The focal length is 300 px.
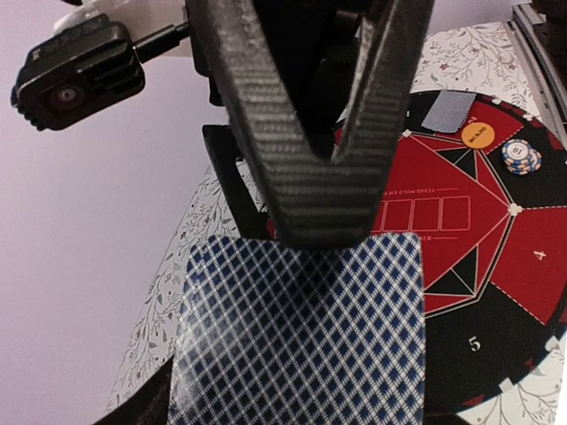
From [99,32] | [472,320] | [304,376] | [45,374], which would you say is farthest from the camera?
[45,374]

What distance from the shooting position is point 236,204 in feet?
0.44

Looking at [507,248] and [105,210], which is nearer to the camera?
[507,248]

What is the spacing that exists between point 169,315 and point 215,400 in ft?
1.71

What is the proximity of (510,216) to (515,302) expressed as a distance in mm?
98

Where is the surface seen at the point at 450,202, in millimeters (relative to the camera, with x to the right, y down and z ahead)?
(204, -7, 326)

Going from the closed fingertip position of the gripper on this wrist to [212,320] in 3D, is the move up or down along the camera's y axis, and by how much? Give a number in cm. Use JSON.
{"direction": "up", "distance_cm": 2.5}

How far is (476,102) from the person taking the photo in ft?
1.22

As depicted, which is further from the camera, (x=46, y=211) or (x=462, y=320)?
(x=46, y=211)

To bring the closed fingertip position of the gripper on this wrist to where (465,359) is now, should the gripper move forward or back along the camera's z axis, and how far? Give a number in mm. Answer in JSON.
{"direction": "forward", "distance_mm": 134}

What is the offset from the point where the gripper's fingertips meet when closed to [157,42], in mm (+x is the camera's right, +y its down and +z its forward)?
(-51, -119, 9)

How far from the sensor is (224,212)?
0.59m

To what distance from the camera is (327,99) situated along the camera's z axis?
0.13 meters

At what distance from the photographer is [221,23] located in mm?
48

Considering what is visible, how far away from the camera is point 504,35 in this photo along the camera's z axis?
1.319 ft

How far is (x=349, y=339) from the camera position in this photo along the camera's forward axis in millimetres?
61

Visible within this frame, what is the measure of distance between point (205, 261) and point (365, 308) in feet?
0.13

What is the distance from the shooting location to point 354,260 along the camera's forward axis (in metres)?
0.07

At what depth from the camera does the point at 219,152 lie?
5.46 inches

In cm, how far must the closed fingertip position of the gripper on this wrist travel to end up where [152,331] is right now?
53.1

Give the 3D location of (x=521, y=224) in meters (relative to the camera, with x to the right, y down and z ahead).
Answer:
(0.261, 0.017, 0.257)

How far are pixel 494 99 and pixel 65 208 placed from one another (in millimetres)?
757

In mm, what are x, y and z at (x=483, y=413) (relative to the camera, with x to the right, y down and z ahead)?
(184, 186, 188)

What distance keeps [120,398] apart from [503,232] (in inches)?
27.72

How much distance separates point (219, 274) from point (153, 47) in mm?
95

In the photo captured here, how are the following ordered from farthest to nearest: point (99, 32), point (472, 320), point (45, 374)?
1. point (45, 374)
2. point (472, 320)
3. point (99, 32)

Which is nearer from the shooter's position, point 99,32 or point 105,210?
point 99,32
